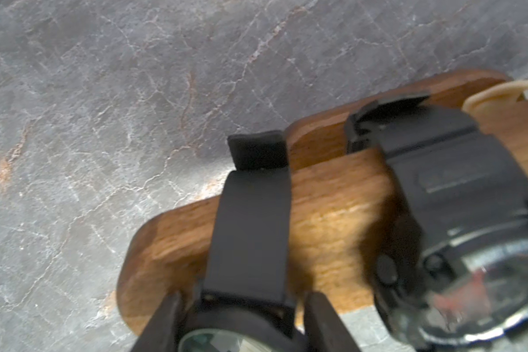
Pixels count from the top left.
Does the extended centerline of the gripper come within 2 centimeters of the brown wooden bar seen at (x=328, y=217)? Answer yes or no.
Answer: no
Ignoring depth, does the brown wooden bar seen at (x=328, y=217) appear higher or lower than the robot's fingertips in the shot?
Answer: higher
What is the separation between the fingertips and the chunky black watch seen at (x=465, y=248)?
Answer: roughly 6.5 centimeters
